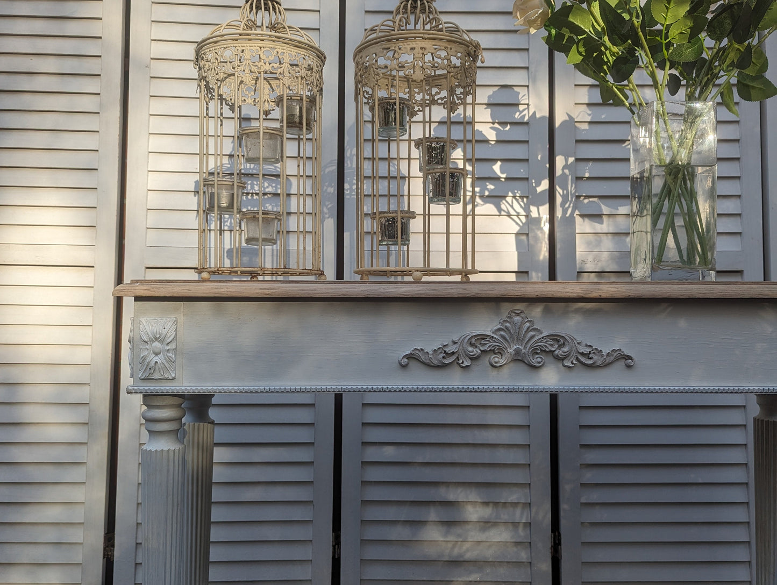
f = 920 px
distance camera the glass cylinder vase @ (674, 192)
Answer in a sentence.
The z-distance from the camera to the glass cylinder vase @ (674, 192) is 1.29 m.
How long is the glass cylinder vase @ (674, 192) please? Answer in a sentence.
Taking its longest dimension, the glass cylinder vase @ (674, 192) measures about 0.25 m.
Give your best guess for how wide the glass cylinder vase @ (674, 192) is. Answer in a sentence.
The width across the glass cylinder vase @ (674, 192) works out to 0.12 m.
